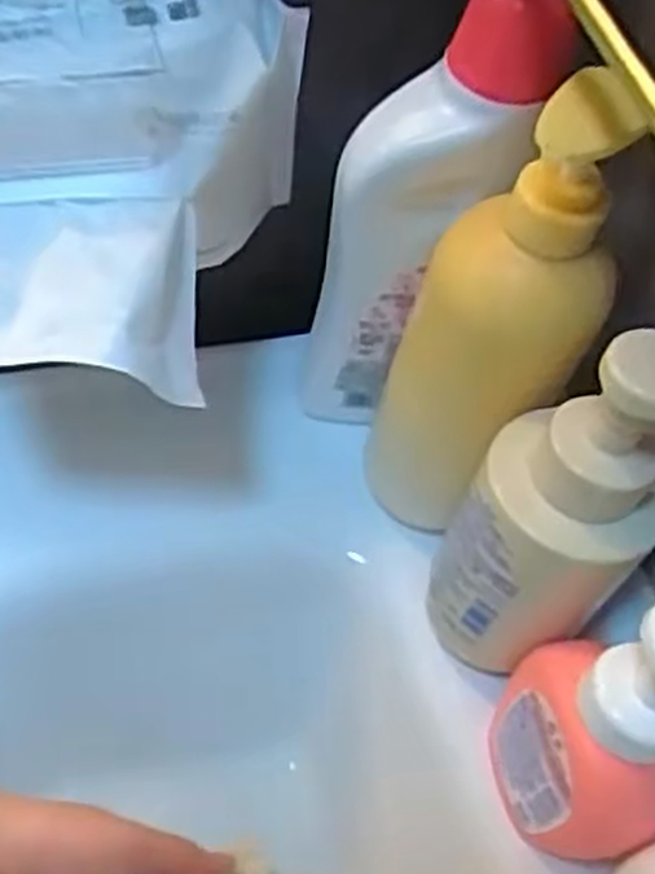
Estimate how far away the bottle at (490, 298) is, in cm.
45.5
